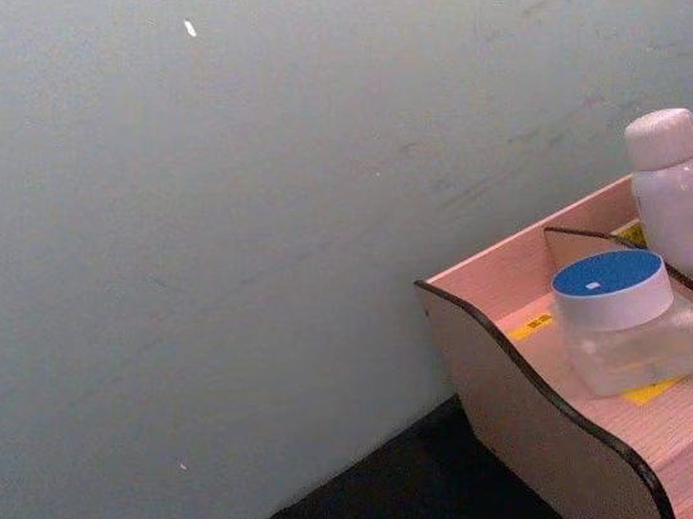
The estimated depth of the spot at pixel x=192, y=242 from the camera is 40.6 cm.
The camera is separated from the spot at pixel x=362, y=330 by 46.7 cm.
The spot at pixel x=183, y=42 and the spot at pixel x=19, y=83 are 11.7 cm apart.
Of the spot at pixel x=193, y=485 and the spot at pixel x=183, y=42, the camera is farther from the spot at pixel x=193, y=485.
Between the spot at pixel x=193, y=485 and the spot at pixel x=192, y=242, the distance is 21.4 cm.
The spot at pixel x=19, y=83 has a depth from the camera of 35.2 cm.
